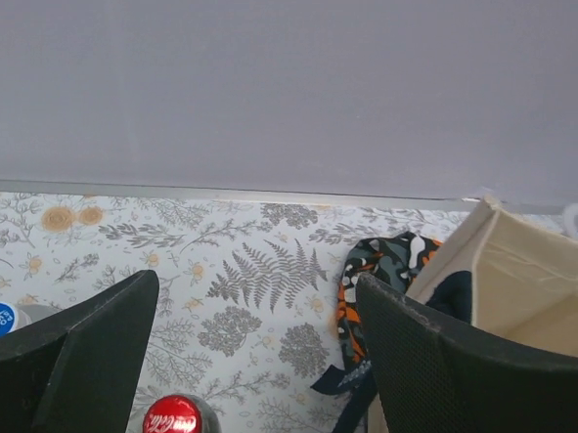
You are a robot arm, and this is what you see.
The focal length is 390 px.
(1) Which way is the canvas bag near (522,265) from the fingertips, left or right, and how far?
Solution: Right 18 cm.
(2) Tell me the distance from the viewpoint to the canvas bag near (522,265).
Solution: Around 26 cm.
